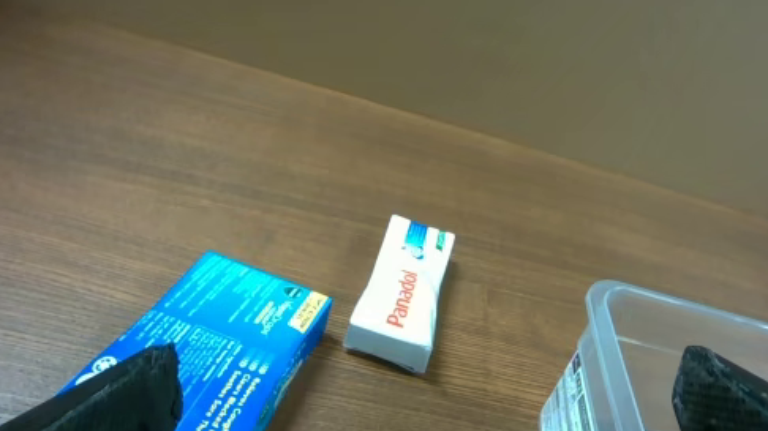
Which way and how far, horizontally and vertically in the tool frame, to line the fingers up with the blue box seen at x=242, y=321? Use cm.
9.5 centimeters left and 10.1 centimeters down.

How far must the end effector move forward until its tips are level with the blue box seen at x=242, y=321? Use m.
0.133 meters.

